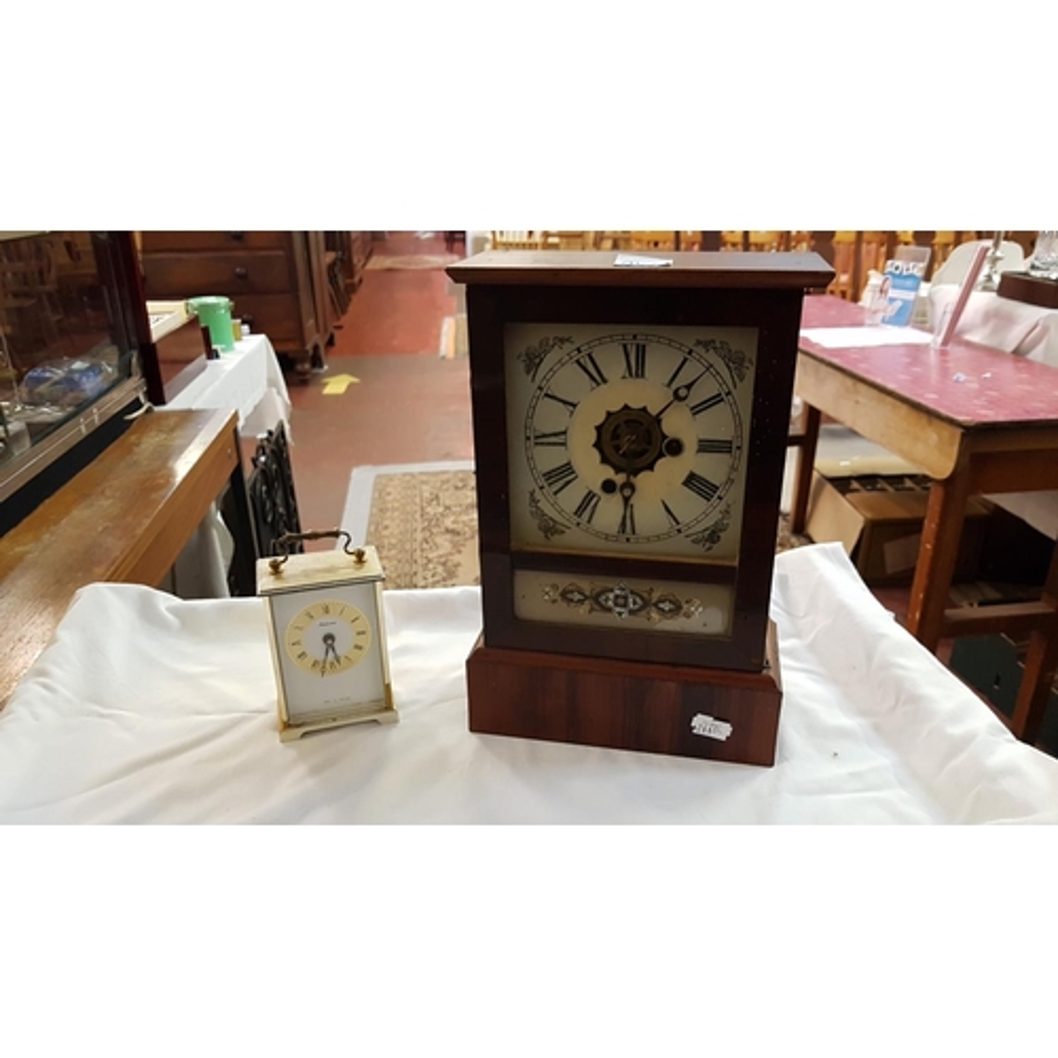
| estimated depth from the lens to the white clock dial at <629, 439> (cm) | 77.3 |
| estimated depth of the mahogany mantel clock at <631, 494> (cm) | 78.0 |
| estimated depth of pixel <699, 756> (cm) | 79.3 |
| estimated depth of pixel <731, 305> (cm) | 73.5 |
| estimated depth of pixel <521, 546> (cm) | 79.7 |
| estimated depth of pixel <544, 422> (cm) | 77.5 |
